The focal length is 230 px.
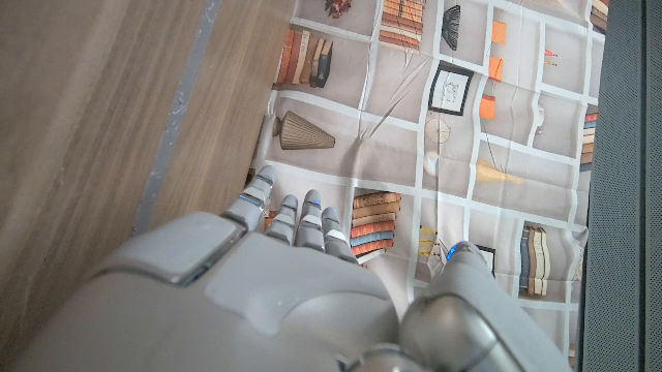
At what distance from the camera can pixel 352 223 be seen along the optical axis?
0.514 meters

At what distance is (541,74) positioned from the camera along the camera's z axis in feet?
2.006

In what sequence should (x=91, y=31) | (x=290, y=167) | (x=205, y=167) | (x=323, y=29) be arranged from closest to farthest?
(x=91, y=31) → (x=205, y=167) → (x=290, y=167) → (x=323, y=29)

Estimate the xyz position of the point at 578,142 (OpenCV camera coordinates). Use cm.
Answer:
(65.2, -12.9, 61.6)

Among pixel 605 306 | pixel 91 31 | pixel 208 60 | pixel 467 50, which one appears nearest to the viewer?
pixel 91 31

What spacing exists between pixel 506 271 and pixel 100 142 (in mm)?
738

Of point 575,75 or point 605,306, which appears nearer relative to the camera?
point 575,75

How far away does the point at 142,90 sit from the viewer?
15.9cm

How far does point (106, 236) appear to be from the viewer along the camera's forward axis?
0.515 ft

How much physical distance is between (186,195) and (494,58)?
74.2 cm

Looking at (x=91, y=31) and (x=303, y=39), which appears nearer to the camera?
(x=91, y=31)

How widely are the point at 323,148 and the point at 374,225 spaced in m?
0.198

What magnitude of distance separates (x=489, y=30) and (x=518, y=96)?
0.575 ft

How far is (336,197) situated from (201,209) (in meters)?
0.279

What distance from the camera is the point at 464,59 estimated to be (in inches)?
22.65

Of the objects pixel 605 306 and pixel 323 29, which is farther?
pixel 605 306

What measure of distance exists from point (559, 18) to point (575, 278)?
647mm

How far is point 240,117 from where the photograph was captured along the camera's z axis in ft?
1.146

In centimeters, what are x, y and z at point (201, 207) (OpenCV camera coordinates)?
(-17.0, 1.5, 29.0)

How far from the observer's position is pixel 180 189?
23.4 centimetres

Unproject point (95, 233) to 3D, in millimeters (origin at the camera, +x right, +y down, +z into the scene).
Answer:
(-155, 23, 148)

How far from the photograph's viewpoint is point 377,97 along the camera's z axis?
0.537 meters

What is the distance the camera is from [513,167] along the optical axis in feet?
1.903
